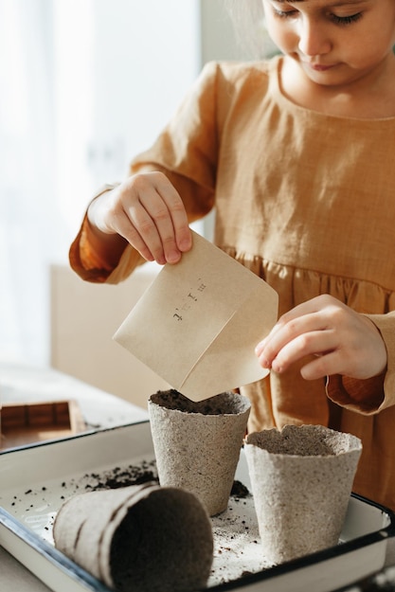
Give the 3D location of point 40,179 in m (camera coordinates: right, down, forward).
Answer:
(-0.68, -0.50, 3.33)

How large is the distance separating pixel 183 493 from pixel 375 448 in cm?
42

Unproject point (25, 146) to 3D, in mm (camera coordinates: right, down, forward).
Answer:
(-731, -634, 3282)

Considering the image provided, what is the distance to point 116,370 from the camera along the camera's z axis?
1738 mm

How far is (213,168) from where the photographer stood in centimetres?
108

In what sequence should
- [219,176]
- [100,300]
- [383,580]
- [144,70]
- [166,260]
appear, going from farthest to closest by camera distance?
1. [144,70]
2. [100,300]
3. [219,176]
4. [166,260]
5. [383,580]

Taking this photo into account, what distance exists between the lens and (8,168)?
325cm

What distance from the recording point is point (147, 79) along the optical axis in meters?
3.04

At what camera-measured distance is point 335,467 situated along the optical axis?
22.7 inches

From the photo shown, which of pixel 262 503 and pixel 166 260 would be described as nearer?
pixel 262 503

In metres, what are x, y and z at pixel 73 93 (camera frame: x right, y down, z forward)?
(-0.54, -0.88, 3.34)

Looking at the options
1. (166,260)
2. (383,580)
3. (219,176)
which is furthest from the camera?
(219,176)

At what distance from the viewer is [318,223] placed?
908 mm

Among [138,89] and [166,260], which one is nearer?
[166,260]

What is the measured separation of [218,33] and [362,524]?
226 cm

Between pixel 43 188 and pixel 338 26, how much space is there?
2.71 metres

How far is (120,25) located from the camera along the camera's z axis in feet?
10.2

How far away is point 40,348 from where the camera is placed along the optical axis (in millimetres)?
3389

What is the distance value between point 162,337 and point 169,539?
0.67 ft

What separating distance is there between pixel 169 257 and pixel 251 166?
0.30 m

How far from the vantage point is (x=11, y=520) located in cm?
63

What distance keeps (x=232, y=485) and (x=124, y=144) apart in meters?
2.70

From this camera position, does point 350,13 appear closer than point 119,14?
Yes
